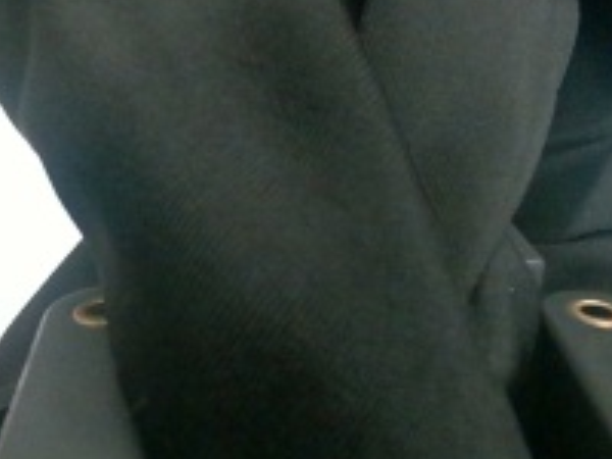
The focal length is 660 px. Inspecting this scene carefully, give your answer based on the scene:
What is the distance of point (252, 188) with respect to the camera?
60mm

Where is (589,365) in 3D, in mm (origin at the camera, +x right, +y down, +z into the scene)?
(31, 15, 75)

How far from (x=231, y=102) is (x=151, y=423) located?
3.2 cm

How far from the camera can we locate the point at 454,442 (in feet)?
0.18

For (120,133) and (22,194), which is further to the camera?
(22,194)

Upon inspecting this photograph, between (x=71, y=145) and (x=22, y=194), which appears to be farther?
(x=22, y=194)

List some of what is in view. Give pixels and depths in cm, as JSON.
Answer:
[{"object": "cloth", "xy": [310, 215], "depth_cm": 6.0}]

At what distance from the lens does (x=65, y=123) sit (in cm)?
6.4

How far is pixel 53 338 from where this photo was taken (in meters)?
0.08

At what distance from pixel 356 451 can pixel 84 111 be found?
0.131 ft

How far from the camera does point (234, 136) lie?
0.203ft

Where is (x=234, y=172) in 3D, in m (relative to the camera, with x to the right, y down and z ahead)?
(-0.007, -0.005, 0.061)

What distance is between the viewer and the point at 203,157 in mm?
61

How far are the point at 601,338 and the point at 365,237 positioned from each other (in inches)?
1.48

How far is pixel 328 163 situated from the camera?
63 millimetres

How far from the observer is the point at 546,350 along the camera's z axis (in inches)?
3.20
